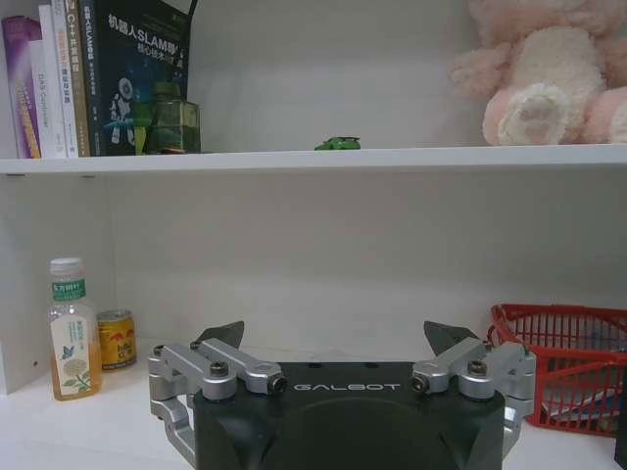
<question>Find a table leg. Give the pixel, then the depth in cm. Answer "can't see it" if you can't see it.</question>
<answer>can't see it</answer>
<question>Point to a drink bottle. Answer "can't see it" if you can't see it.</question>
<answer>column 72, row 328</answer>
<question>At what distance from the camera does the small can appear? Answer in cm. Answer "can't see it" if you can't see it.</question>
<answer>63.1</answer>
